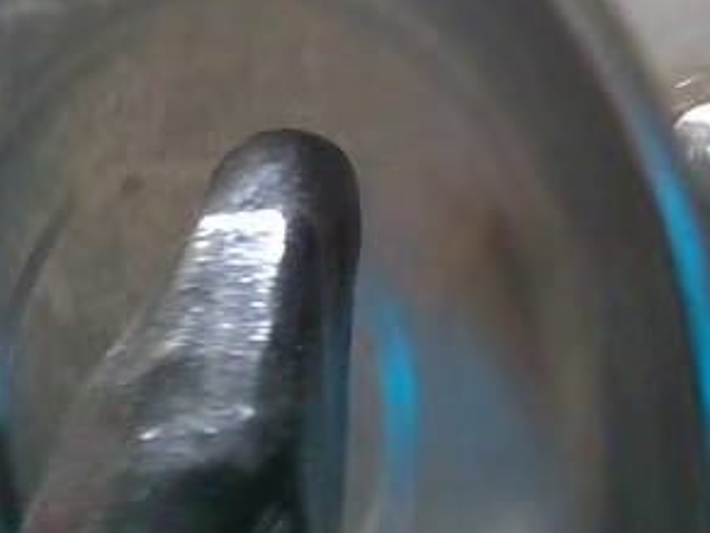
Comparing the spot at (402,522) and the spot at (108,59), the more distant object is the spot at (108,59).
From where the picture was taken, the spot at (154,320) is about 2.6 inches away.
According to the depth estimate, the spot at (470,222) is 4.7 inches from the camera.
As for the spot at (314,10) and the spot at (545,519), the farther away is the spot at (314,10).
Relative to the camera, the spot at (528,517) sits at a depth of 4.4 inches.
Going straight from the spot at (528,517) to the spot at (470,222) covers 1.4 inches.
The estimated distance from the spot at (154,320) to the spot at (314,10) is 3.2 inches.
